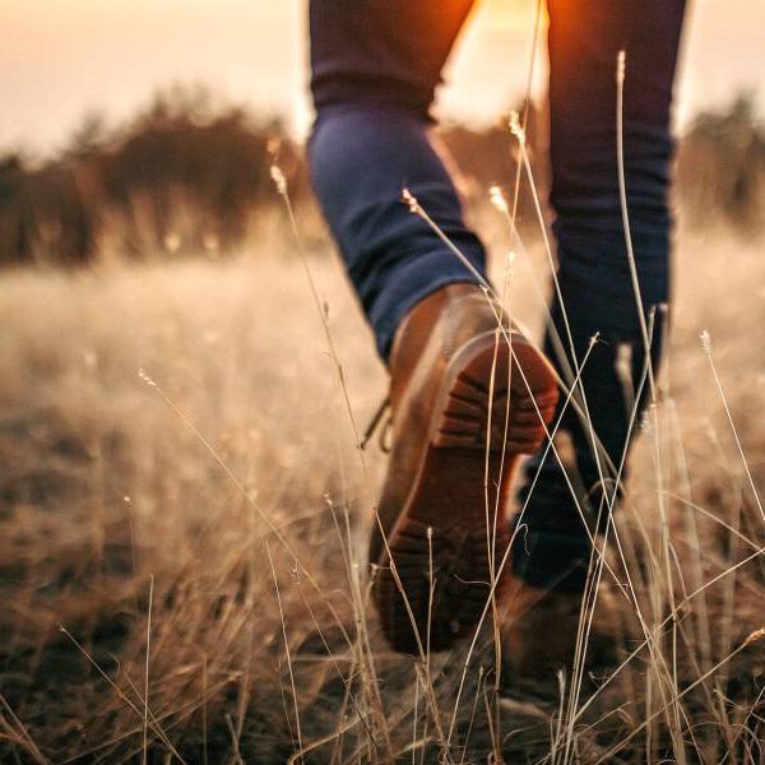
Q1. Teleop here, how wide is the brown leather boot @ 451,463 so I can set the jaws? Give it in centimeters. No need to be exact. Spell it out.
A1. nine centimetres

Q2. What is the maximum extent of the brown leather boot @ 451,463? Give it in centimeters. No need to be exact. Spell it out.
A2. twenty-nine centimetres

